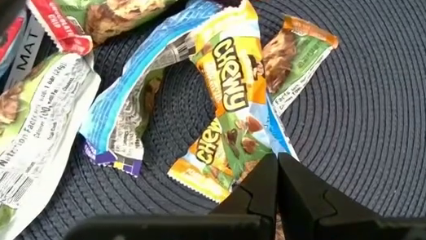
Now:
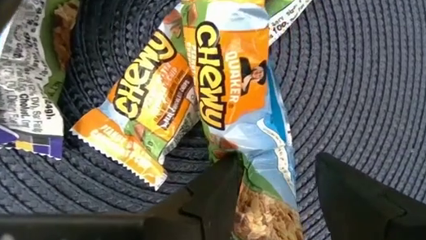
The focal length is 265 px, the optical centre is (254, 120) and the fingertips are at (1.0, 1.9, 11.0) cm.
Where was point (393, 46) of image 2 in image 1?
[379, 109]
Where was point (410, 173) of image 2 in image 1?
[394, 208]
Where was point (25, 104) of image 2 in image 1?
[126, 138]
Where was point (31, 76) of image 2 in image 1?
[131, 121]
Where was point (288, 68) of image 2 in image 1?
[297, 124]
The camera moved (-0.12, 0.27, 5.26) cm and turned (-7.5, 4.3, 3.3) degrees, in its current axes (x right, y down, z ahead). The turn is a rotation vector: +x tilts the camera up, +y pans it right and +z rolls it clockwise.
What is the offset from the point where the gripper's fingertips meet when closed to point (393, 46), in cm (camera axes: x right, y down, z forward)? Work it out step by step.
Same point in image 1: (379, 109)
Lens distortion: small
Without the rotation = (379, 109) rotated by (7.5, -4.3, -3.3) degrees = (355, 68)
Parallax in x = 355 - 393 = -38 px
Pixels from centre = 355 - 254 = 101 px
Depth = (focal length * move right - pixels from centre * move ahead) / parallax = (265 * (-0.12) - 101 * 5.26) / (-38) = (-31.8 - 531.26) / (-38) = -563.06 / (-38) = 14.8 cm
Right of the camera = (x - centre x) * depth / focal length = (393 - 254) * 14.8 / 265 = 7.8 cm
Down from the camera = (y - centre y) * depth / focal length = (46 - 120) * 14.8 / 265 = -4.1 cm
From the fingertips = (right, down, depth) - fingertips = (7.8, -4.1, 14.8) - (1.0, 1.9, 11.0) = (6.8, -6.0, 3.8) cm
Between the fingers? no
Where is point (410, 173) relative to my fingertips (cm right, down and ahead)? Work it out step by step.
Same point in image 1: (394, 208)
Lens distortion: small
Without the rotation = (394, 208) rotated by (7.5, -4.3, -3.3) degrees = (369, 162)
Parallax in x = 369 - 410 = -41 px
Pixels from centre = 369 - 254 = 115 px
Depth = (focal length * move right - pixels from centre * move ahead) / parallax = (265 * (-0.12) - 115 * 5.26) / (-41) = (-31.8 - 604.9) / (-41) = -636.7 / (-41) = 15.5 cm
Right of the camera: about 9.3 cm
Down from the camera: about 3.1 cm
From the fingertips = (right, down, depth) - fingertips = (9.3, 3.1, 15.5) - (1.0, 1.9, 11.0) = (8.3, 1.2, 4.5) cm
Between the fingers? no
